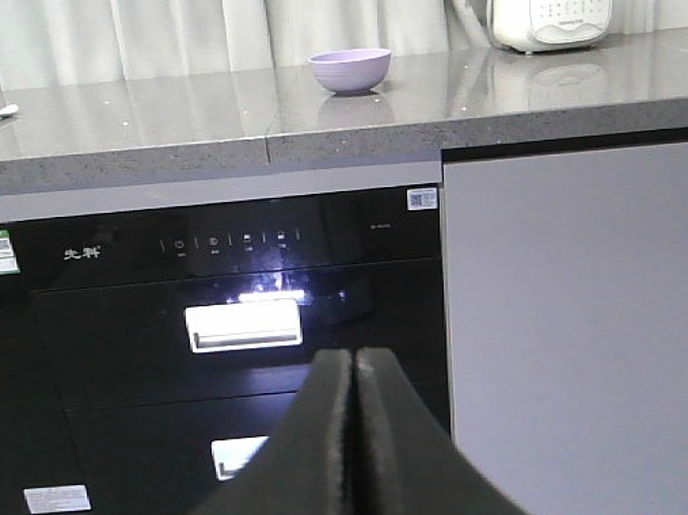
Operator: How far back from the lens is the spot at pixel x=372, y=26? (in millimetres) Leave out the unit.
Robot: 1426
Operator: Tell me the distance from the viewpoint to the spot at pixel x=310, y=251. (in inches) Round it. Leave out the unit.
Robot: 37
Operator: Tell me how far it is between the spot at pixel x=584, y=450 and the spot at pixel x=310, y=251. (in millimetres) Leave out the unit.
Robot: 546
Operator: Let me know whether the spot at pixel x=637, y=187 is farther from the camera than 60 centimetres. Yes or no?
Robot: yes
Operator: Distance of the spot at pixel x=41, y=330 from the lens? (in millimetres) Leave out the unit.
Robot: 1003
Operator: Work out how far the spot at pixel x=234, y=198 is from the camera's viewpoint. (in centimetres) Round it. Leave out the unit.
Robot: 91
